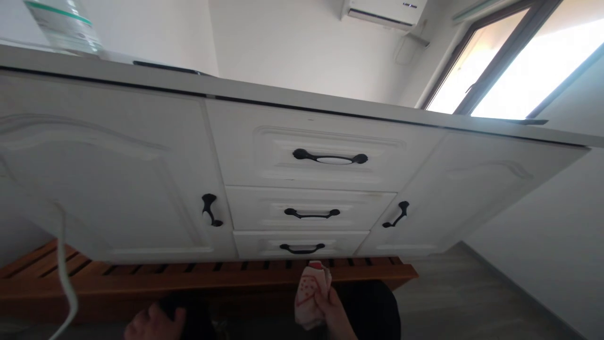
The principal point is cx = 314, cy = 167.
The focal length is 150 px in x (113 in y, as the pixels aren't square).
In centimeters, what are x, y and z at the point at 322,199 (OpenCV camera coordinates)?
(1.8, 10.1, 35.0)

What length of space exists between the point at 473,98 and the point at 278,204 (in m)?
2.133

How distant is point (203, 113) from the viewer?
0.209 m

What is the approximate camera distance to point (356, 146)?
26.0cm

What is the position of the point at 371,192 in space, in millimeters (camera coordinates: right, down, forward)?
(136, 79, 353)

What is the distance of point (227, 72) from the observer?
1.692 meters

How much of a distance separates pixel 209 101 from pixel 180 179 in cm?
20.4

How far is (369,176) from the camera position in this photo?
316 mm

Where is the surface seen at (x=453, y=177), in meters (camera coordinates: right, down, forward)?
(0.320, 0.029, 0.338)

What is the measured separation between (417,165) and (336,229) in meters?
0.322

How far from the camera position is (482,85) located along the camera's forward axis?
1.289m

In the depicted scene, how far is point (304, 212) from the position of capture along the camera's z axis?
370mm

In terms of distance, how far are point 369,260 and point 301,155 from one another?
72.6cm

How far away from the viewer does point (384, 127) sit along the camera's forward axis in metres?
0.243

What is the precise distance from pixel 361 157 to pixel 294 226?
1.023ft

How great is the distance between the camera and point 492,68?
1211mm

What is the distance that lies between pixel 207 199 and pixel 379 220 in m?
0.447

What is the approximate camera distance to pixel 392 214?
416 millimetres
